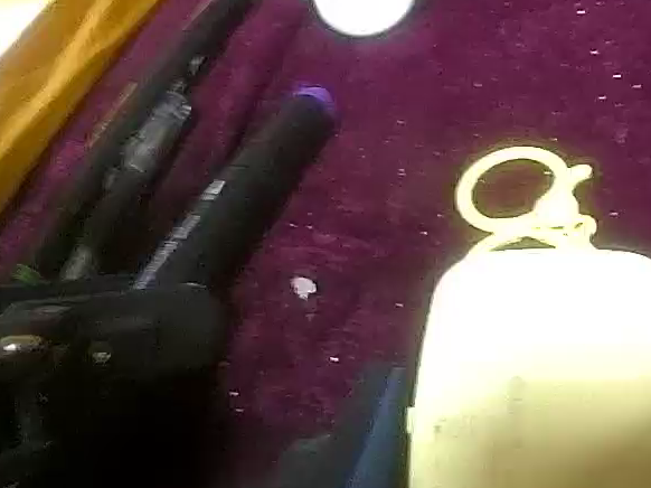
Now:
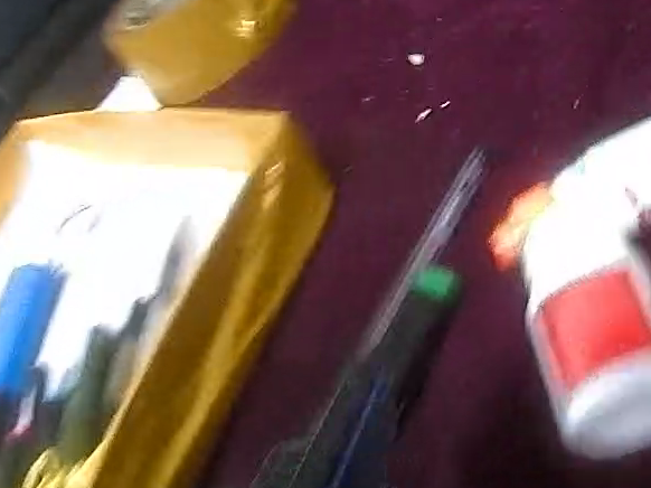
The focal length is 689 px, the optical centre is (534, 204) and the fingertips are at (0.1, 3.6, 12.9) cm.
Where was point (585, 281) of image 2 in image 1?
out of view
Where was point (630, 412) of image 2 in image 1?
out of view
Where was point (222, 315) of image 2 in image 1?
[67, 40]
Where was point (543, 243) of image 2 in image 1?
out of view
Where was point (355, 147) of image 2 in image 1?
out of view
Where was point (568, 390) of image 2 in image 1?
out of view
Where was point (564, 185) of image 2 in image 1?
out of view
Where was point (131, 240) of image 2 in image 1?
out of view
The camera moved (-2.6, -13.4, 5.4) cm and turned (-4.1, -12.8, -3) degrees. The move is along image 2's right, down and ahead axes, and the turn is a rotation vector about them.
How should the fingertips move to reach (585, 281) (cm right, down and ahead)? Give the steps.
In image 1: out of view, so can't triangulate
Depth ≈ 16.6 cm
Right of the camera = (x − centre x) × depth / focal length = (585 − 534) × 16.6 / 689 = 1.2 cm
Down from the camera = (y − centre y) × depth / focal length = (281 − 204) × 16.6 / 689 = 1.9 cm
Offset = (right, down, depth) − fingertips = (1.2, 1.9, 16.6) − (0.1, 3.6, 12.9) = (1.1, -1.7, 3.7) cm
If I closed now, would that point be between the fingertips? no
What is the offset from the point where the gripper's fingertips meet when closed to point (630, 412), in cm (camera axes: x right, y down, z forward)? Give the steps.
In image 1: out of view, so can't triangulate
Depth ≈ 15.3 cm
Right of the camera ≈ 2.2 cm
Down from the camera ≈ 4.8 cm
Offset = (right, down, depth) − fingertips = (2.2, 4.8, 15.3) − (0.1, 3.6, 12.9) = (2.1, 1.2, 2.4) cm
If I closed now, would that point be between the fingertips? no
